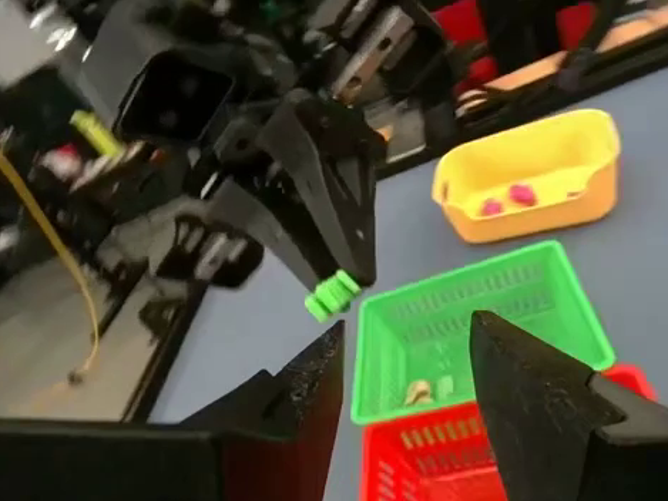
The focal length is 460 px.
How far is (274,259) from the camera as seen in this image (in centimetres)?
60.1

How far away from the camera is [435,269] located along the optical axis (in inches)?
17.22

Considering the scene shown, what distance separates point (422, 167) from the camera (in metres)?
0.596

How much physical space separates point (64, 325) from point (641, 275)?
11.347ft

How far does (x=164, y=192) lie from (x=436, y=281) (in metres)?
3.936

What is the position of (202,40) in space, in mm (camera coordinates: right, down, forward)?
(-53, -85, 189)

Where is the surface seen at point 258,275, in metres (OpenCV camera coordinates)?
(-0.095, 0.032, 0.591)

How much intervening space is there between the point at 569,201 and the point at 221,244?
28.0 centimetres

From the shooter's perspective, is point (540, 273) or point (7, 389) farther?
point (7, 389)

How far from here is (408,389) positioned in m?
0.331

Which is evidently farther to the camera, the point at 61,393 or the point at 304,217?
the point at 61,393

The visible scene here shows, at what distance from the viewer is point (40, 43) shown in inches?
118.41

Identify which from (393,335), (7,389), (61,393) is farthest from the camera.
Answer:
(7,389)

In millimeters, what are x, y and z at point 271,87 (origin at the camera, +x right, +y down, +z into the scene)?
(-28, -73, 207)

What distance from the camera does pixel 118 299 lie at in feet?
9.734

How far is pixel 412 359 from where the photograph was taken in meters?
0.361

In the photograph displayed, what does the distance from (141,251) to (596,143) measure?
349.5 cm

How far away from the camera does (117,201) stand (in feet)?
12.661

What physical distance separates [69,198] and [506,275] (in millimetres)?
2280

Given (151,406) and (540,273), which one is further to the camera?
(151,406)

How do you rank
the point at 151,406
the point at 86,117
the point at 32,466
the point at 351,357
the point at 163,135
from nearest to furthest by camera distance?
the point at 32,466
the point at 163,135
the point at 351,357
the point at 151,406
the point at 86,117

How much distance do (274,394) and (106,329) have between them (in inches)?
119.27

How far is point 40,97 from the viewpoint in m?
3.246
